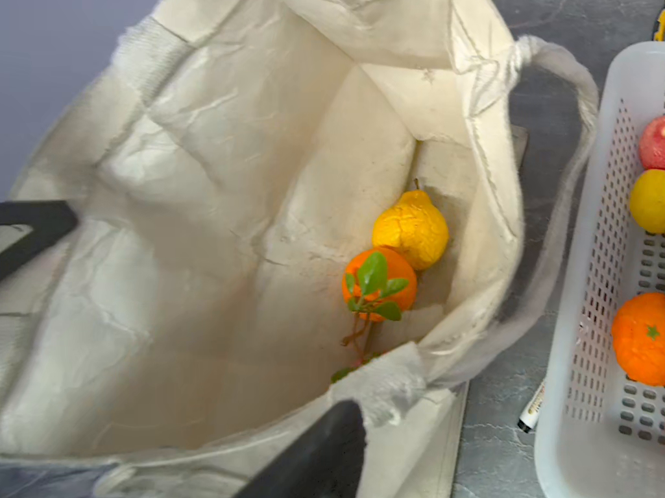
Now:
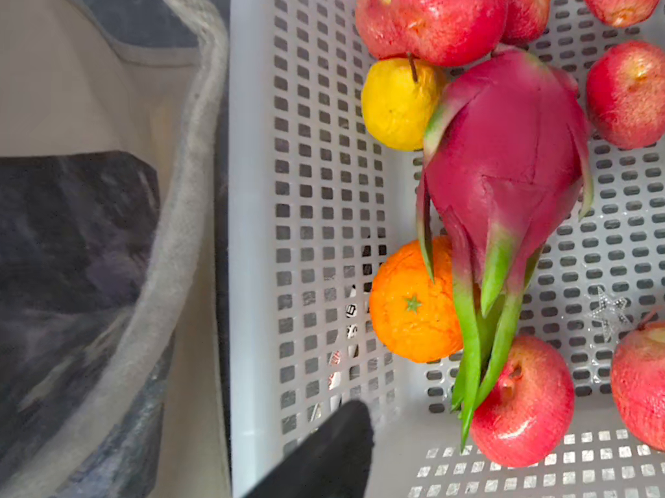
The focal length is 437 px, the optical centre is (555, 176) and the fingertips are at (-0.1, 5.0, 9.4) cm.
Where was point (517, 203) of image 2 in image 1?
out of view
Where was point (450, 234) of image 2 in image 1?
out of view
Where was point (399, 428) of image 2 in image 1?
[598, 431]
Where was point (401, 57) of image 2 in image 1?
out of view
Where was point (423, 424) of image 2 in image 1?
[613, 438]
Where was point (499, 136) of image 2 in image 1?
out of view
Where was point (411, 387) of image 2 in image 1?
[612, 404]
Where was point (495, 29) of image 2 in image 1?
out of view
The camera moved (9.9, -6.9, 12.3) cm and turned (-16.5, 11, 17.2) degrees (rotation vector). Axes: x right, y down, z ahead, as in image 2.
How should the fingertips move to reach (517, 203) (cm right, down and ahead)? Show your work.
In image 1: out of view, so can't triangulate
Depth by eye ≈ 20.8 cm
Right of the camera = (x - centre x) · depth / focal length = (517 - 555) · 20.8 / 437 = -1.8 cm
Down from the camera = (y - centre y) · depth / focal length = (203 - 176) · 20.8 / 437 = 1.3 cm
From the fingertips = (right, down, depth) - fingertips = (-1.8, 1.3, 20.8) - (-0.1, 5.0, 9.4) = (-1.7, -3.7, 11.4) cm
If I closed now, would that point be between the fingertips? no
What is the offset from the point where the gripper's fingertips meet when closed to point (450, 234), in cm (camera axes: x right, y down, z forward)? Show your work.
In image 1: out of view, so can't triangulate
Depth by eye ≈ 22.7 cm
Right of the camera ≈ -5.5 cm
Down from the camera ≈ 2.8 cm
From the fingertips = (right, down, depth) - fingertips = (-5.5, 2.8, 22.7) - (-0.1, 5.0, 9.4) = (-5.4, -2.2, 13.3) cm
If I closed now, would that point be between the fingertips? no
